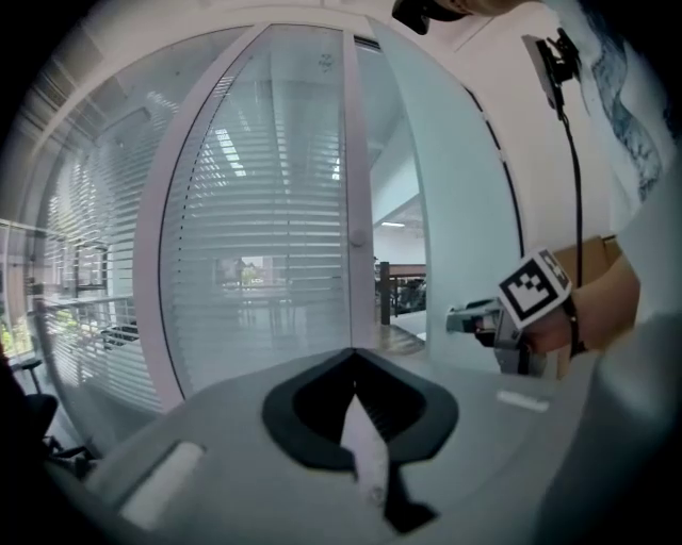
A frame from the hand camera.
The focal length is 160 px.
The spot at (268, 141) sits 266 mm from the camera.
The spot at (372, 257) appears at a camera distance of 307 mm.
In this image, the depth of the spot at (289, 269) is roughly 273 mm.
The distance from the camera to the spot at (285, 168) is 276 mm.
The camera is separated from the spot at (292, 174) by 279 mm.
